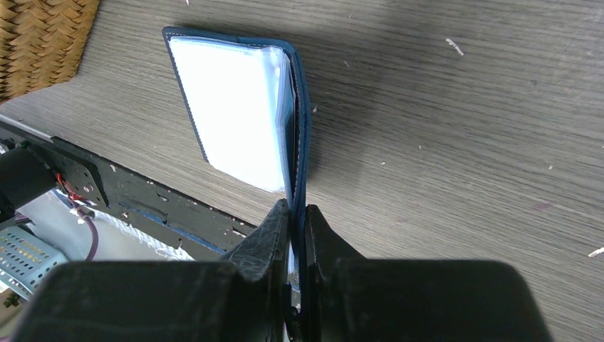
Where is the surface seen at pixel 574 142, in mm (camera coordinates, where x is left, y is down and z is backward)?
(-114, -12, -128)

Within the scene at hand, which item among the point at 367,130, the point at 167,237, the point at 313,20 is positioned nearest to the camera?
the point at 313,20

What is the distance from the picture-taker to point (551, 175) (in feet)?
0.46

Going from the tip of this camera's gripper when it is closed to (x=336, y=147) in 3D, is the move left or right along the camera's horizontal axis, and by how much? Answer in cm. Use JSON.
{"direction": "right", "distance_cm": 2.3}

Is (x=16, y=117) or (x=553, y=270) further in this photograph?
(x=16, y=117)

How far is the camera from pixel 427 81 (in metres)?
0.14

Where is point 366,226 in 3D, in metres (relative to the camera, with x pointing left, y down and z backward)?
(-0.043, 0.037, -0.212)

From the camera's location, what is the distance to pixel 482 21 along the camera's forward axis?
11.9cm

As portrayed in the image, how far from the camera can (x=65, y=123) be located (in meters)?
0.33

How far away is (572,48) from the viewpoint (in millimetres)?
112

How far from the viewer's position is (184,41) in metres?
0.17

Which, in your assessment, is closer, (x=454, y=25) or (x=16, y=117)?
(x=454, y=25)

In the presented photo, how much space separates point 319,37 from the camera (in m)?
0.15

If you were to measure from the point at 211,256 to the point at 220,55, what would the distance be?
24.3cm

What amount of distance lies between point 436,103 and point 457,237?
0.09 m

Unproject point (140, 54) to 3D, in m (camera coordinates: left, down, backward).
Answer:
(0.115, -0.083, -0.215)

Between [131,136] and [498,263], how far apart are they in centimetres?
31.1

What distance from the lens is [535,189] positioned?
0.481 ft

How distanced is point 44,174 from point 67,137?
0.07 meters

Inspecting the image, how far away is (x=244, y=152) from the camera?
0.20m

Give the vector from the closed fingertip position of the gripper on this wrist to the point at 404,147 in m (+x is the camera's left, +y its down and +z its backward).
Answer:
(-0.057, -0.030, -0.015)

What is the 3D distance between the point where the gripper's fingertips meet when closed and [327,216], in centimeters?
7.8

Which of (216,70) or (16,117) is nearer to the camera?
(216,70)

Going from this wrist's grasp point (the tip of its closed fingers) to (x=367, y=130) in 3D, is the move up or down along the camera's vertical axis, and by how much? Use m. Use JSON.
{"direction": "up", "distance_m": 0.040}

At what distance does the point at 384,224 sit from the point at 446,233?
0.04 metres

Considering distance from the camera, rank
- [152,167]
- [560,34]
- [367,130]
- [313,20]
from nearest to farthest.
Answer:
[560,34] < [313,20] < [367,130] < [152,167]

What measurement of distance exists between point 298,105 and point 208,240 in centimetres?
24.8
